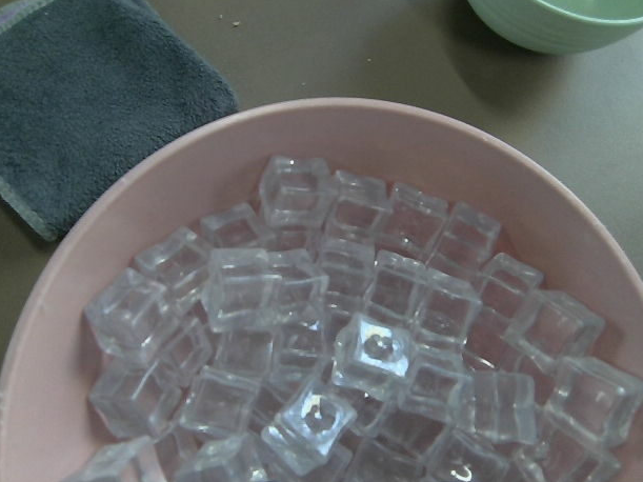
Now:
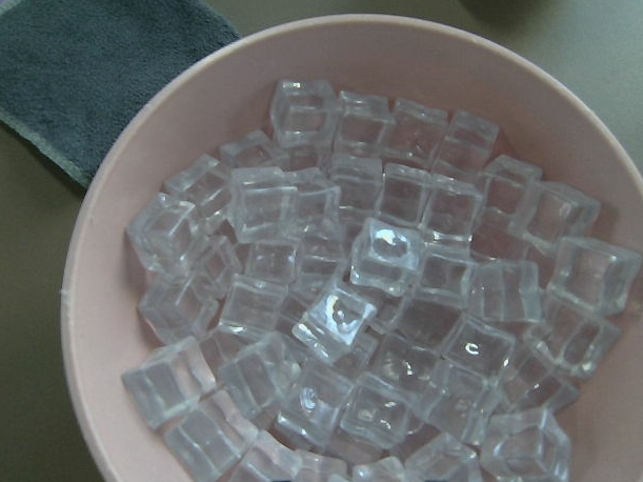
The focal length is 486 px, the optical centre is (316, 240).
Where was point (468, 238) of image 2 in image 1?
[463, 341]
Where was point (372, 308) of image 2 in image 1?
[352, 414]
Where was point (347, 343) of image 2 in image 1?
[322, 453]
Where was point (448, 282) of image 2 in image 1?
[438, 392]
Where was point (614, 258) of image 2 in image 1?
[621, 390]
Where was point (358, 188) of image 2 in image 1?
[347, 276]
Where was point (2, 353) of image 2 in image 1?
out of view
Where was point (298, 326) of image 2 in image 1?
[268, 430]
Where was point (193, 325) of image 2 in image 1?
[149, 420]
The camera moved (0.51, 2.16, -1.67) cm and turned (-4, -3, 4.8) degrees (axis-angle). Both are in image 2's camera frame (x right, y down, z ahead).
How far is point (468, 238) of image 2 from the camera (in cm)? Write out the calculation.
Same point in image 1: (463, 341)
Lens distortion: small
Without the rotation = (463, 341) rotated by (4, 3, -4.8) degrees = (496, 294)
Disparity in y = 294 − 238 = 56 px
Pixels from centre = 294 − 240 = 54 px
Depth = (focal length × move down − pixels from centre × move ahead) ÷ disparity = (486 × 2.16 − 54 × (-1.67)) ÷ 56 = (1049.76 − (-90.18)) ÷ 56 = 1139.94 ÷ 56 = 20.4 cm
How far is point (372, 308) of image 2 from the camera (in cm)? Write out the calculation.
Same point in image 1: (352, 414)
Lens distortion: small
Without the rotation = (352, 414) rotated by (4, 3, -4.8) degrees = (389, 373)
Disparity in y = 373 − 308 = 65 px
Pixels from centre = 373 − 240 = 133 px
Depth = (focal length × move down − pixels from centre × move ahead) ÷ disparity = (486 × 2.16 − 133 × (-1.67)) ÷ 65 = (1049.76 − (-222.11)) ÷ 65 = 1271.87 ÷ 65 = 19.6 cm
